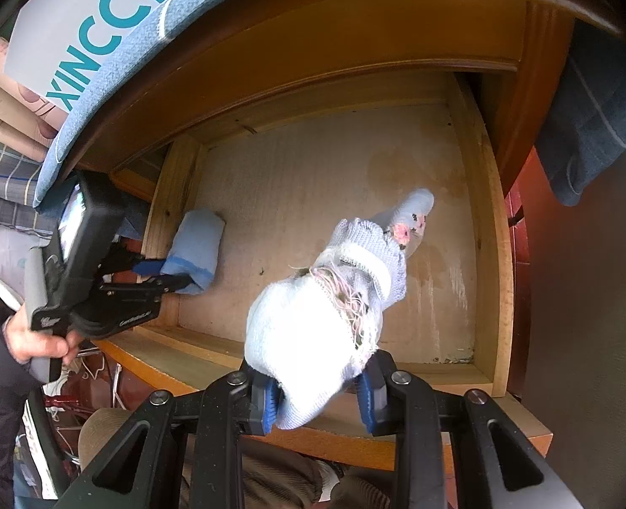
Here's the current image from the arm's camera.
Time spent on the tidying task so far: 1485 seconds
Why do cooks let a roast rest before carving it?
So it keeps its juices
What distance is the whitish rolled garment @ column 313, row 326 from the camera at in m? Format: JSON
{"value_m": 0.078}
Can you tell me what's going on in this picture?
Black gripper jaws hold a pale bundle of fabric over a wooden drawer, while a second handheld gripper on the left is at a light blue piece of cloth.
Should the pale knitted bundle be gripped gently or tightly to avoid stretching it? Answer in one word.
Gently
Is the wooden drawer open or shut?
The drawer is open.
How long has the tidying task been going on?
It has been going on for 1485 seconds.
